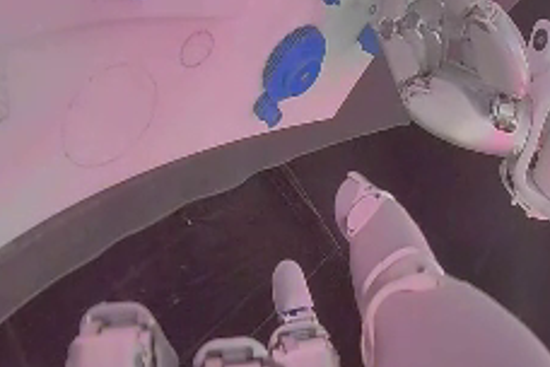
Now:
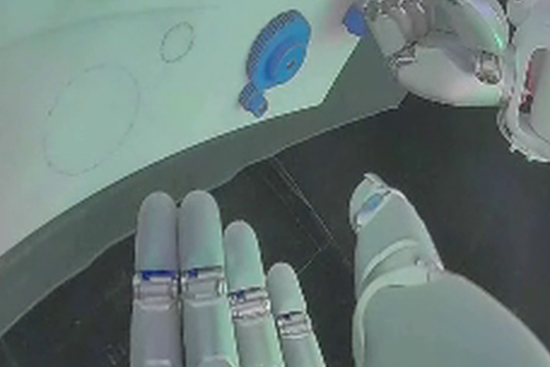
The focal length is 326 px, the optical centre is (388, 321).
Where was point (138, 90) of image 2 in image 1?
[158, 92]
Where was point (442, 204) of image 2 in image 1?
[450, 222]
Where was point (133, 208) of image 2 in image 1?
[146, 204]
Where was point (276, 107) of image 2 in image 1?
[289, 117]
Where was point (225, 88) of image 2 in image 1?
[241, 95]
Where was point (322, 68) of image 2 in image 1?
[335, 83]
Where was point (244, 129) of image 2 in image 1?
[258, 136]
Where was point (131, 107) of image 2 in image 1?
[150, 107]
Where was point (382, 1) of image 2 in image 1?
[398, 20]
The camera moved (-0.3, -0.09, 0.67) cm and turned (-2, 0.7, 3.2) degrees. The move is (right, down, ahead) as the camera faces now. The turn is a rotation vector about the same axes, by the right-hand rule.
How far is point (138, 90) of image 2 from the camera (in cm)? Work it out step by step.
In image 1: (158, 92)
Lens distortion: too large to triangulate
Depth ≈ 14.6 cm
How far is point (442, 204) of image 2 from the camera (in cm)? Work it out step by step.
In image 1: (450, 222)
Lens distortion: too large to triangulate
Depth ≈ 101.2 cm
